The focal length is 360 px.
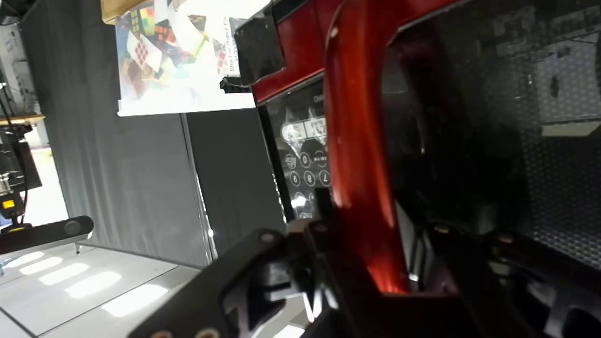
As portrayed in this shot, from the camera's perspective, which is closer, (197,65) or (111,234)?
(197,65)

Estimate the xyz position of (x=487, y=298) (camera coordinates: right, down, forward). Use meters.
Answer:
(0.044, 0.030, 0.086)

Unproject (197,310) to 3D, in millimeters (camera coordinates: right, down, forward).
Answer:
(-25, 34, 87)

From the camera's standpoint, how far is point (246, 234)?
5.141 ft

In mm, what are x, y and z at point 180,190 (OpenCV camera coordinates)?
(-479, 88, 1462)

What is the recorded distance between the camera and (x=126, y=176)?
1662mm

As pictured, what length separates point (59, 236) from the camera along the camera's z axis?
0.473 metres

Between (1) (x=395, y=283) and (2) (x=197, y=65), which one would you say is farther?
(2) (x=197, y=65)

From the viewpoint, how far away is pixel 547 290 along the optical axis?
0.361 feet

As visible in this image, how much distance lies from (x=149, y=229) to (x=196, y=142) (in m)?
0.532

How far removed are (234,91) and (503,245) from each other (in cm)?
83.9

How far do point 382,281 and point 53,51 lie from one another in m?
2.181

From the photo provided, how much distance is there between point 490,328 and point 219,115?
1.464m

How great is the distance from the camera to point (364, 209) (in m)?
0.136

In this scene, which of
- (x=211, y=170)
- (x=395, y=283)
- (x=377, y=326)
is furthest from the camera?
(x=211, y=170)

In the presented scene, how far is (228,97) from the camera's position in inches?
36.30

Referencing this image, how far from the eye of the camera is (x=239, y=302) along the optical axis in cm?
9.8

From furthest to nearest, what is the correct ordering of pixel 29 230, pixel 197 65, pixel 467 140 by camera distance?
pixel 197 65 → pixel 29 230 → pixel 467 140

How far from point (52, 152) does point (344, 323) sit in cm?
246.5

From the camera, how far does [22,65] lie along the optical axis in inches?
78.38

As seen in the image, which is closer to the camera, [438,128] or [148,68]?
[438,128]

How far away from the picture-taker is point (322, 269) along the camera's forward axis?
0.098m

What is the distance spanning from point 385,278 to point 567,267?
5.5cm
